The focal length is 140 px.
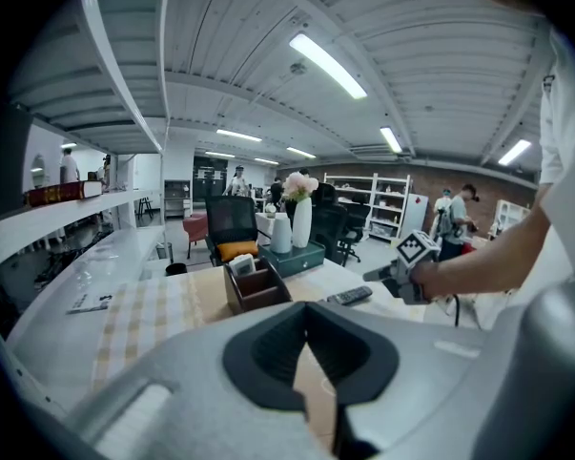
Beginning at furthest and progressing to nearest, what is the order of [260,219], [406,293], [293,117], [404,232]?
[404,232], [293,117], [260,219], [406,293]

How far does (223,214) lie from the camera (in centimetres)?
132.4

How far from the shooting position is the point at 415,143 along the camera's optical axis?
253.0 centimetres

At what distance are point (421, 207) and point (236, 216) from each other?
4210 mm

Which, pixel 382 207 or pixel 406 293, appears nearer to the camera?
pixel 406 293

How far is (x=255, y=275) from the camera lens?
0.310m

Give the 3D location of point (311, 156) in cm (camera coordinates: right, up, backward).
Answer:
(83.3, 266.5, -485.6)

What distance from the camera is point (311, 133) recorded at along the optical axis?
11.487ft

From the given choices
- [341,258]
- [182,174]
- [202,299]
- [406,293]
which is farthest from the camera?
[182,174]

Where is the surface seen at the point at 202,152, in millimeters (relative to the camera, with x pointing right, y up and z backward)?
(-3209, 2885, -4657)

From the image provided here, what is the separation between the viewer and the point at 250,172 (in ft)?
17.525

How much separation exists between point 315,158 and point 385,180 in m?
2.851

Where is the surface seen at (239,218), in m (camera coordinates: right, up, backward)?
(-0.479, 0.120, -1.419)

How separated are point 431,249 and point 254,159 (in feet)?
19.938

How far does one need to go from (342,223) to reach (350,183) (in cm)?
417.8

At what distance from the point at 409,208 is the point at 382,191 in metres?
0.962

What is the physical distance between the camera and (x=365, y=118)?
7.600 feet

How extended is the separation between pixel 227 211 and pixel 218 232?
0.225 meters

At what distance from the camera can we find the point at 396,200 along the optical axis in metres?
3.416

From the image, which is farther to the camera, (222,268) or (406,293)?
(222,268)

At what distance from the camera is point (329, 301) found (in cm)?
36.1

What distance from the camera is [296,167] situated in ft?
18.039

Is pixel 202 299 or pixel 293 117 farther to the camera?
pixel 293 117
